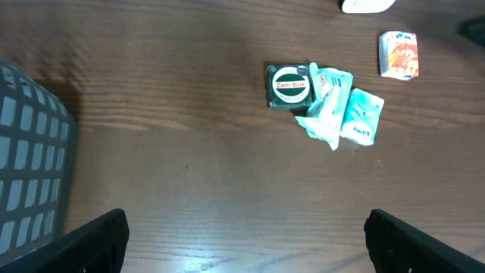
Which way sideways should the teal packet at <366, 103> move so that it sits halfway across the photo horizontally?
Left.

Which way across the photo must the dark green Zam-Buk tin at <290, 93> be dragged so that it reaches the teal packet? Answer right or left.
Right.

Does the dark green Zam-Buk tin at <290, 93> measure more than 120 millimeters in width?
No.

